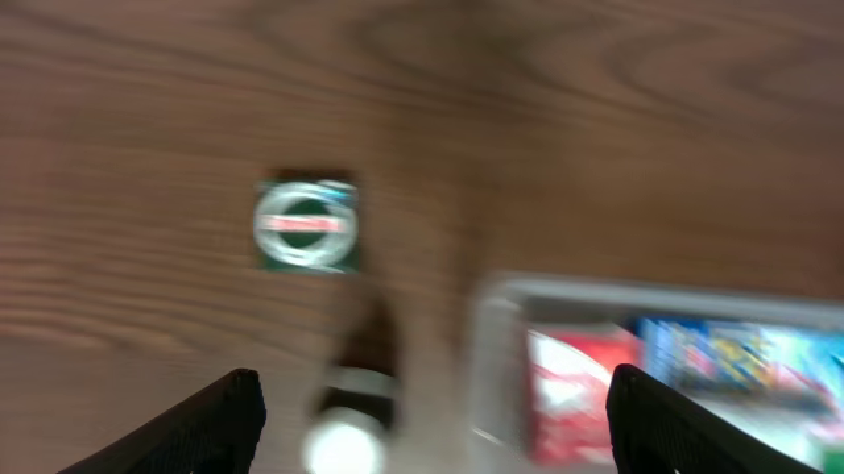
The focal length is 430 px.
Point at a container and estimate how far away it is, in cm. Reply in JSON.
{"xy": [522, 298], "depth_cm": 31.8}
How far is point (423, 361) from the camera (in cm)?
30.9
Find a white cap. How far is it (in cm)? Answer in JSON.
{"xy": [344, 441], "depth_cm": 19.4}
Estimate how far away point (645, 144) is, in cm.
33.9
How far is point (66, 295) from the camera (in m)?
0.298
